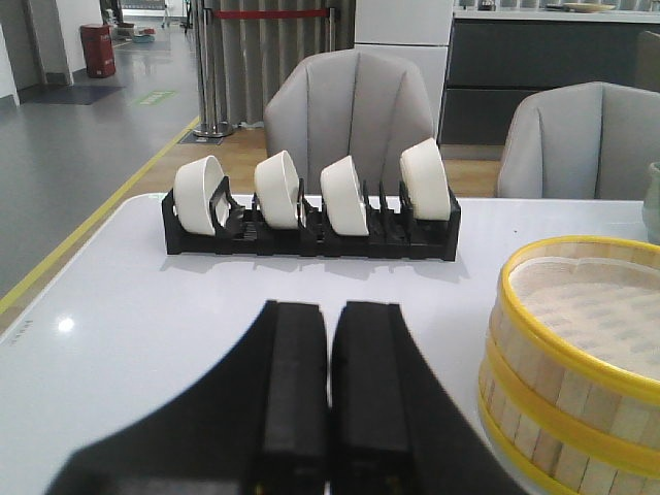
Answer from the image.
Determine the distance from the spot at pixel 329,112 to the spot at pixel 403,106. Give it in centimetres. The distance is about 25.0 centimetres.
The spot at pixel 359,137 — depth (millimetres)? 1620 millimetres.
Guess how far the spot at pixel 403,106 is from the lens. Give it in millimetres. It's roughly 1508 millimetres from the lens.
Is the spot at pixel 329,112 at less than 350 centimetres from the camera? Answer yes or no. yes
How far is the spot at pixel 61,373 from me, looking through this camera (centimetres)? Estimated at 49.7 centimetres.
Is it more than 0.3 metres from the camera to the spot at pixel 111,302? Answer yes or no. yes
